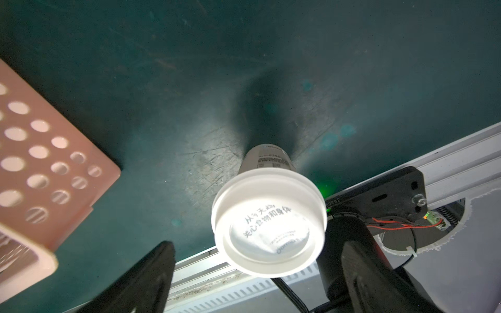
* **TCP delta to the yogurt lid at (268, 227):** right by 6 mm, up by 11 mm, forward by 6 mm
